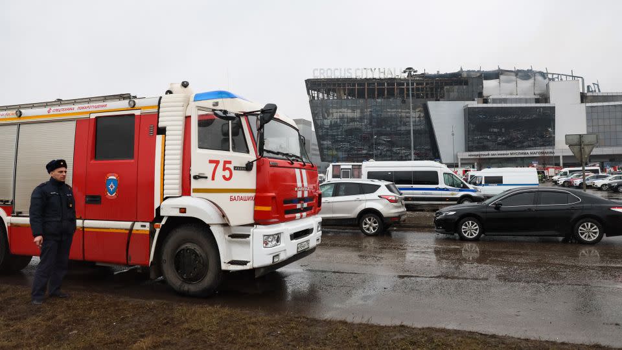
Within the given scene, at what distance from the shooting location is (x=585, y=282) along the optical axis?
634 cm

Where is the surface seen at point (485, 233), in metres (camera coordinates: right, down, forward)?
(4.53, 1.50, 10.73)

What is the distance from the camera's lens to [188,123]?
5609 millimetres

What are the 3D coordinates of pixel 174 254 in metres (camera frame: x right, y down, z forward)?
(-1.88, 1.09, 5.70)

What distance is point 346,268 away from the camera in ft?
25.0

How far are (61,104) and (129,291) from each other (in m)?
3.15

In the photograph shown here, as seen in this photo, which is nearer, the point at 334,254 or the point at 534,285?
the point at 534,285

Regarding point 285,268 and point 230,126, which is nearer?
point 230,126

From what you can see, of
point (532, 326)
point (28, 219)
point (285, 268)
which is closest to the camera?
point (532, 326)

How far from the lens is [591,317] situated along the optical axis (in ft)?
15.6

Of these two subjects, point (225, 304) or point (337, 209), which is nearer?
point (225, 304)

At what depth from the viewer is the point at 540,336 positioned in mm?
4215

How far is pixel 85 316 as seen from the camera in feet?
15.7

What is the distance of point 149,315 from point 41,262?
1.81m

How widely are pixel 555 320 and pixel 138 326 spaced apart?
4628 millimetres

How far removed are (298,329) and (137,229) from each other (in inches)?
112

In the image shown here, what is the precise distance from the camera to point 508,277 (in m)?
6.79

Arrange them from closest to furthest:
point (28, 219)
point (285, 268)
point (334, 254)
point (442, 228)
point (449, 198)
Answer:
point (28, 219) → point (285, 268) → point (334, 254) → point (442, 228) → point (449, 198)

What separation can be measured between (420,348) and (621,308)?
3175mm

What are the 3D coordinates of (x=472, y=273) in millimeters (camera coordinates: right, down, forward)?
(2777, 1686, 7113)

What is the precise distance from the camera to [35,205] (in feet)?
17.2

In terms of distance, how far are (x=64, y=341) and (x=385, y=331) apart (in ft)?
10.4

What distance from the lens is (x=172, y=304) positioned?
5.18 meters
